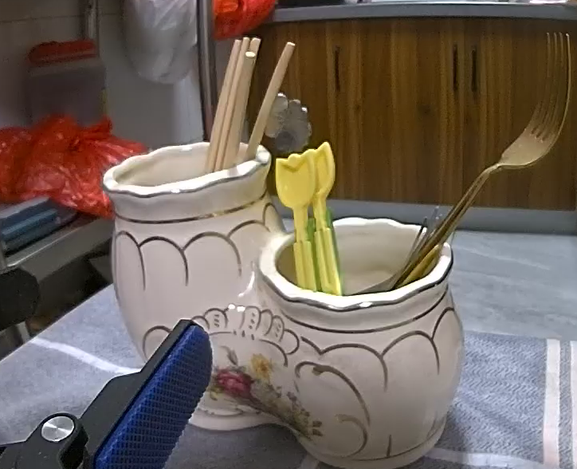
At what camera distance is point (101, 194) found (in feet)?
2.296

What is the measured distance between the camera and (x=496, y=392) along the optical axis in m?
0.239

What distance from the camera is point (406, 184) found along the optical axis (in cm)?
166.1

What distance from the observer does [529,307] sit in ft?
3.814

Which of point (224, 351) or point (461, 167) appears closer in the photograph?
point (224, 351)

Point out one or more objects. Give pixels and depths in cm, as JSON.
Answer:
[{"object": "shorter cup", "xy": [361, 320], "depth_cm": 17.4}, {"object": "taller cup", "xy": [186, 216], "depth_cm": 20.4}, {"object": "gold fork", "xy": [520, 153], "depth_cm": 18.0}]

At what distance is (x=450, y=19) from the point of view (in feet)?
4.532

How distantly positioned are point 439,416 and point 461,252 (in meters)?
1.390

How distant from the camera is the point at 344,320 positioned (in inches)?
6.88

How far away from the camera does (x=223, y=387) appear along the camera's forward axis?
225 millimetres

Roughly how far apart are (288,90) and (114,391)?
169.9cm

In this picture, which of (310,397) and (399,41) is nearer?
(310,397)

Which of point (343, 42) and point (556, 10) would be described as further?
point (343, 42)

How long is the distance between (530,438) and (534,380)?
0.144 feet

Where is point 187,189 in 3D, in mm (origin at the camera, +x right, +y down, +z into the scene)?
(-41, -17, 196)

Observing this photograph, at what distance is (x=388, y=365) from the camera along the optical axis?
178 mm

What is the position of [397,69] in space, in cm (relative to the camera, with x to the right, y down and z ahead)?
(34.5, -53.9, 151.4)

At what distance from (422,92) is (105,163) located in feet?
3.655
